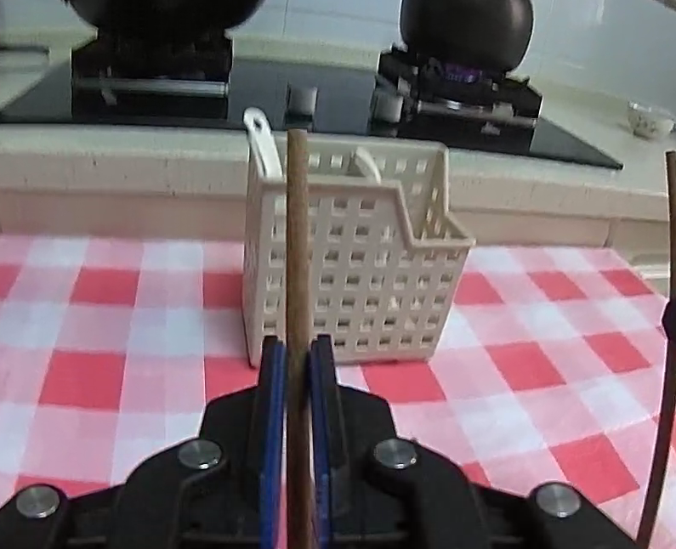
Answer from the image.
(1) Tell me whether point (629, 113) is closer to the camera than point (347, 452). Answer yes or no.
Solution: No.
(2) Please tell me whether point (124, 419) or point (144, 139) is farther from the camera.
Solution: Point (144, 139).
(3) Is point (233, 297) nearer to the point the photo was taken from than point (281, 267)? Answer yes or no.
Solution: No.
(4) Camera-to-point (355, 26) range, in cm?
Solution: 97.1 centimeters.
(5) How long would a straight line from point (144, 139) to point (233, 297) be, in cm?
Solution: 17.6 centimeters.
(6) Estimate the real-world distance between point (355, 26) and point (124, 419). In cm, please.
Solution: 90.7 centimeters.
